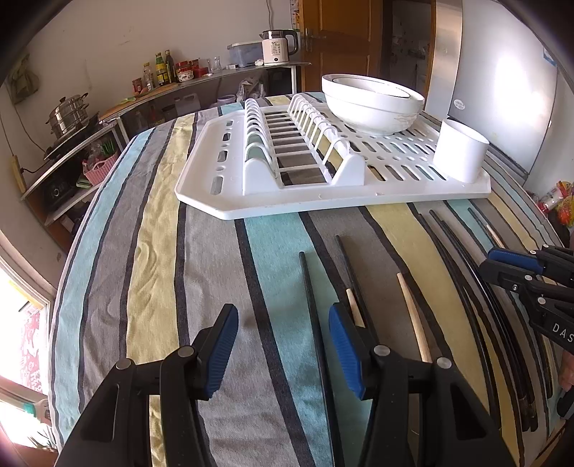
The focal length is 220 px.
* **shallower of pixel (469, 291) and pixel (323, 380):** pixel (323, 380)
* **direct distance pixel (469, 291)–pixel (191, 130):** 46.0 cm
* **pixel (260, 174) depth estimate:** 17.1 cm
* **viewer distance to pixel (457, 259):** 14.9 cm
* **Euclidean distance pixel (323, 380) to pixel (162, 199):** 22.8 cm
